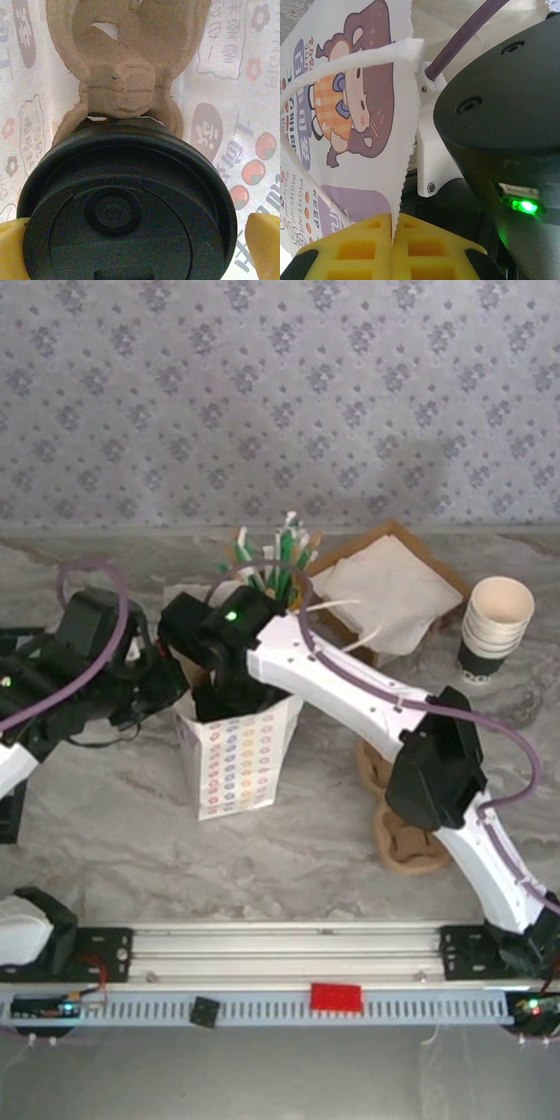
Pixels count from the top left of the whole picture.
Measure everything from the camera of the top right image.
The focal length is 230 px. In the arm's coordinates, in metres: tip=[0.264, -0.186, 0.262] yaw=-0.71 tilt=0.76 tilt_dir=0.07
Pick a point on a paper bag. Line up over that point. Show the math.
Paper bag: at (343, 116)
Where the gripper would land: (358, 211)
Offset right in the image ≈ -0.008 m
Offset up in the image ≈ 0.048 m
Image right, in the arm's axes = (cos(yaw), sin(yaw)) = (cos(-0.71), sin(-0.71)) = (0.758, -0.652)
Image up, in the arm's axes = (-sin(yaw), cos(yaw)) = (0.652, 0.758)
Move = offset right · image right + offset up · image up = -0.008 · (0.758, -0.652) + 0.048 · (0.652, 0.758) = (0.025, 0.042) m
Goal = tip + move = (0.264, -0.186) + (0.025, 0.042) = (0.289, -0.144) m
Distance to move = √(0.025² + 0.042²) = 0.049 m
Lined up before the move (within 0.02 m)? 0.049 ≥ 0.02, so no
